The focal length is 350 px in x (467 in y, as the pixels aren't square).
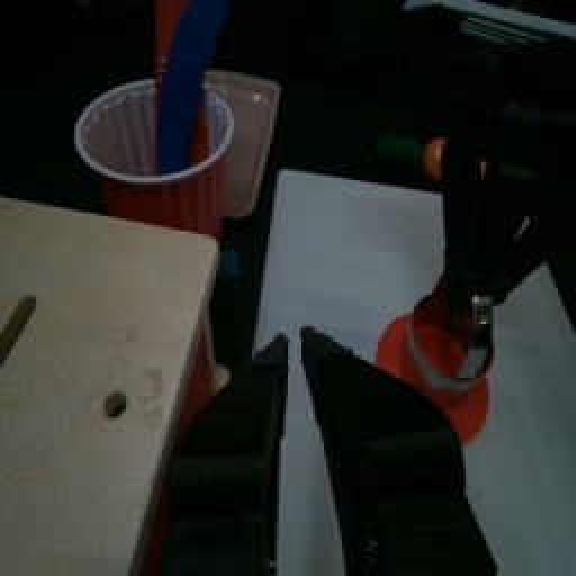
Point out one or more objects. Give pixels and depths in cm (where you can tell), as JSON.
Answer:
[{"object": "blue knife", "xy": [194, 57], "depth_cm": 24.9}, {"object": "cutter", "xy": [466, 318]}, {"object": "dough", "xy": [421, 374], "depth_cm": 24.2}, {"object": "wooden box", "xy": [91, 338], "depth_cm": 14.0}]

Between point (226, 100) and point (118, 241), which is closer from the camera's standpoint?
point (118, 241)

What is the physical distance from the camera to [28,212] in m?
0.174

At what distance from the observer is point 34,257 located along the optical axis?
0.159 m

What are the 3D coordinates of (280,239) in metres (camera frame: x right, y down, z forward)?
(-0.008, -0.035, 0.341)

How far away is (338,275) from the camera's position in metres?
0.325

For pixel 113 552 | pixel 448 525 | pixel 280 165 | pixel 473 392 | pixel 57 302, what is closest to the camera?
pixel 448 525

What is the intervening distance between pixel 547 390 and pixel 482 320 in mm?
137

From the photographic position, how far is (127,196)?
21.1cm

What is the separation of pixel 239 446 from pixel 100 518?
0.216ft

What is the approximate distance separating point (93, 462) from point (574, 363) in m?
0.356

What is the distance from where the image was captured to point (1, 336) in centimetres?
13.7

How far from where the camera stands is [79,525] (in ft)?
0.350

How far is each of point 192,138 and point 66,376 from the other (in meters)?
0.180

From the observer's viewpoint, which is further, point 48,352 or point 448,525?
point 48,352

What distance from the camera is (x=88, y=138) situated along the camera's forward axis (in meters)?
0.223

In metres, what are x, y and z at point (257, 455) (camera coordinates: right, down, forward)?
(-0.006, 0.026, 0.072)

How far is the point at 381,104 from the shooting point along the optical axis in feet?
1.602
